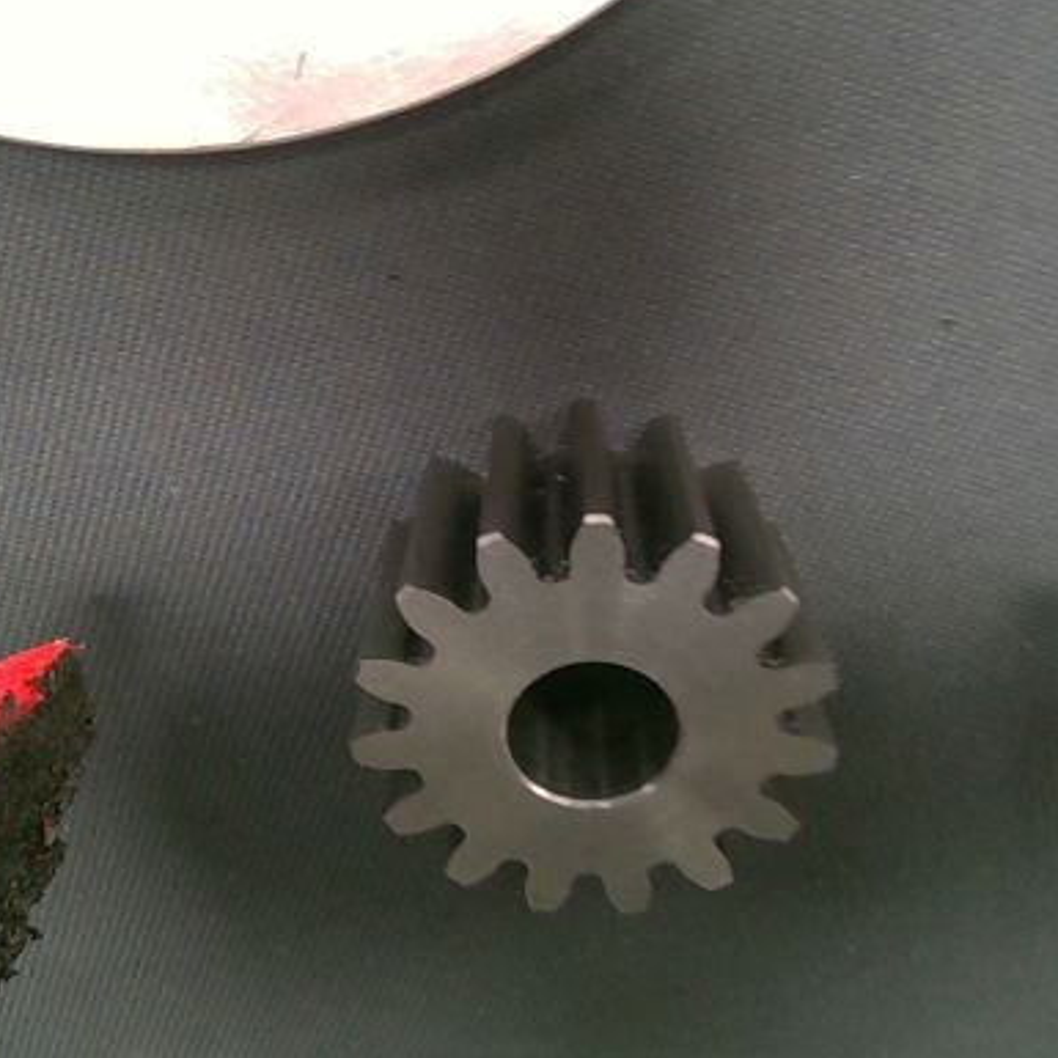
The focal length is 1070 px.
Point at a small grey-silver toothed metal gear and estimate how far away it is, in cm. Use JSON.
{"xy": [575, 737], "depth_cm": 9.8}
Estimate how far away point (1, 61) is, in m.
0.084
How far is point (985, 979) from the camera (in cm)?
13.1
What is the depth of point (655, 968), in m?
0.132
